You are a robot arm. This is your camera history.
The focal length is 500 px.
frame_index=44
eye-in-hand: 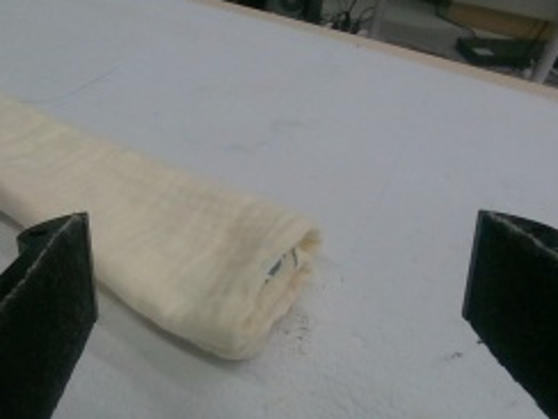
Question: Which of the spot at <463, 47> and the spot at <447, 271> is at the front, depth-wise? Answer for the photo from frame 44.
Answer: spot at <447, 271>

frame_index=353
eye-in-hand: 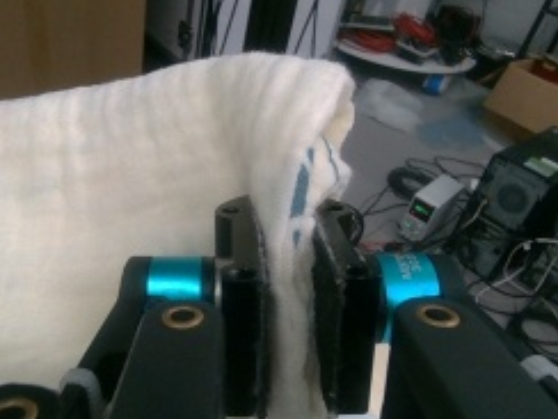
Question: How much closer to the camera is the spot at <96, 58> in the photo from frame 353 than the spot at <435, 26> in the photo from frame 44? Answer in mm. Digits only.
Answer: 820

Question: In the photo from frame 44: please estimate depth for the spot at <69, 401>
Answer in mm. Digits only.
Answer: 163

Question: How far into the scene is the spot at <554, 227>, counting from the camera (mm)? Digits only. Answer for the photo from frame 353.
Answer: 1483

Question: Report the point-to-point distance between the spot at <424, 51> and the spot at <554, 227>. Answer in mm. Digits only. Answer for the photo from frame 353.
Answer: 1460

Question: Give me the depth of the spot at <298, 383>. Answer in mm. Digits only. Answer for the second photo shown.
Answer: 85

